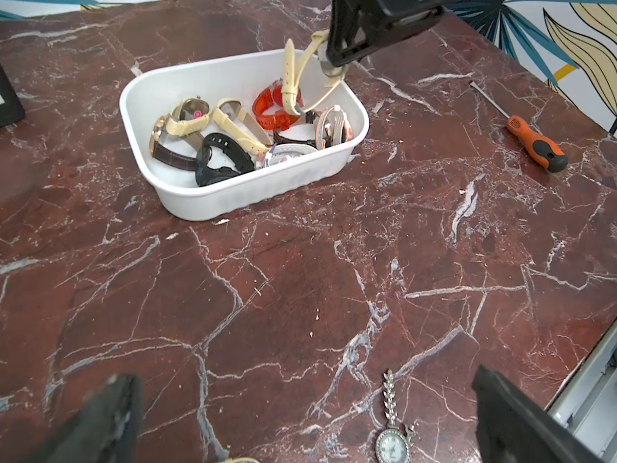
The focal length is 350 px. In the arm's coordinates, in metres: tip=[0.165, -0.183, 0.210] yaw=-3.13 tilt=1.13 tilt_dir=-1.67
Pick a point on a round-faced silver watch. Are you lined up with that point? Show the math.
Round-faced silver watch: at (391, 450)
Where the gripper would land if lowered vertically: (249, 439)
Gap right in the image ≈ 0.108 m
Gap up in the image ≈ -0.006 m
Image right, in the arm's axes = (cos(yaw), sin(yaw)) = (cos(-3.13), sin(-3.13)) = (-1.000, -0.012)
Image up, in the arm's axes = (-sin(yaw), cos(yaw)) = (0.012, -1.000)
Move = gap right * image right + gap up * image up = 0.108 * (-1.000, -0.012) + (-0.006) * (0.012, -1.000) = (-0.108, 0.005) m
Goal = tip + move = (0.165, -0.183) + (-0.108, 0.005) = (0.057, -0.178) m
Distance to move = sqrt((-0.108)^2 + 0.005^2) = 0.108 m
Lined up (within 0.02 m)? 0.108 >= 0.02, so no
